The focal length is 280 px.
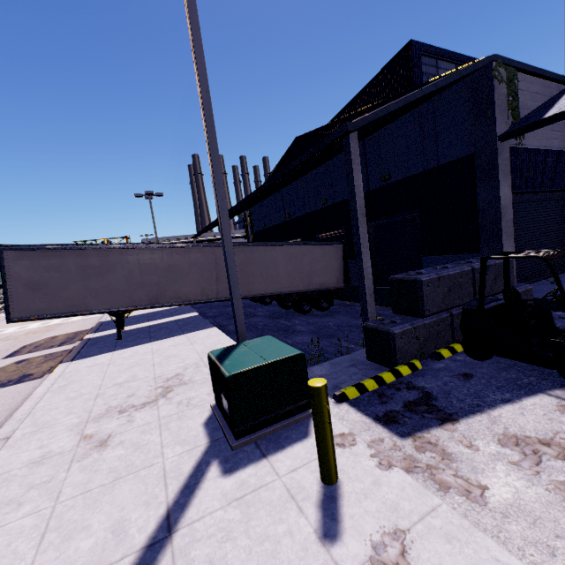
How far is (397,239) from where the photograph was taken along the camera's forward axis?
1354 centimetres

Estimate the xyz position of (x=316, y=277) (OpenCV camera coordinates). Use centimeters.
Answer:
(193, -28, 1603)

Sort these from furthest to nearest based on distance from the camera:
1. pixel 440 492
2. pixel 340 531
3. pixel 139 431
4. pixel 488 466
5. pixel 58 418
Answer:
pixel 58 418
pixel 139 431
pixel 488 466
pixel 440 492
pixel 340 531

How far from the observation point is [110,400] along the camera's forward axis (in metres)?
6.23

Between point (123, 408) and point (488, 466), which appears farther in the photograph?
point (123, 408)

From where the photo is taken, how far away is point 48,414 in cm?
595

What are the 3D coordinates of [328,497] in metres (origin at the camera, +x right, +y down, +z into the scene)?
(0.50, 2.34, 3.07)

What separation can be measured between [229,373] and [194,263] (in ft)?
32.3

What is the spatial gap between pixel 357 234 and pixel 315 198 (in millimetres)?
12445

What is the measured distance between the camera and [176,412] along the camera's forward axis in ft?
17.4

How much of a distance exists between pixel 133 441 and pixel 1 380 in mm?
8737

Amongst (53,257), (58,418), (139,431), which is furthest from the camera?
(53,257)

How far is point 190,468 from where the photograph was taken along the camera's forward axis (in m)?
3.80

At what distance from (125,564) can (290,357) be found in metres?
2.82

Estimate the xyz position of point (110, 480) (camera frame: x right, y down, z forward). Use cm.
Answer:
(-229, 265, 377)

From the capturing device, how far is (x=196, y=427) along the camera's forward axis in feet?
15.5

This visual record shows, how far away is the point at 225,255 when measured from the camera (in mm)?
5629

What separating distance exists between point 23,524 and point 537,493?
5693 millimetres

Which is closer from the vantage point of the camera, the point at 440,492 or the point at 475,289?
the point at 440,492

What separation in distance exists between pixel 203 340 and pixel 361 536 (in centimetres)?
830

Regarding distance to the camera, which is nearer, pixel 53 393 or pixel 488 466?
pixel 488 466

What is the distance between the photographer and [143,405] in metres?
5.77

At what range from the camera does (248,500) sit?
3.17m
